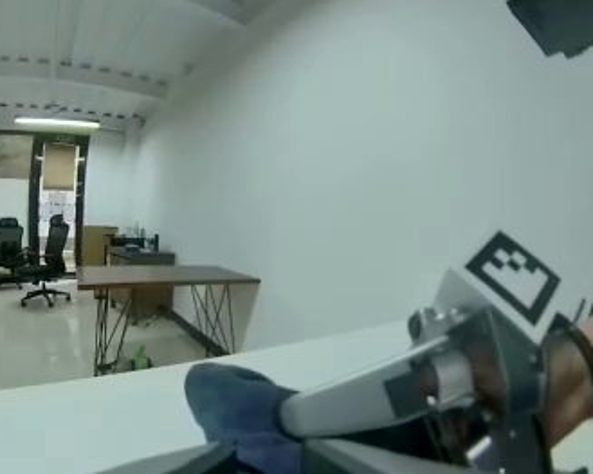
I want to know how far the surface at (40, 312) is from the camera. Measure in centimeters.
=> 216 cm.
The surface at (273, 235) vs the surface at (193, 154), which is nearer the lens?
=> The surface at (273, 235).
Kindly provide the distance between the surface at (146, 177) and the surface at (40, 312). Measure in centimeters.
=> 226 cm.
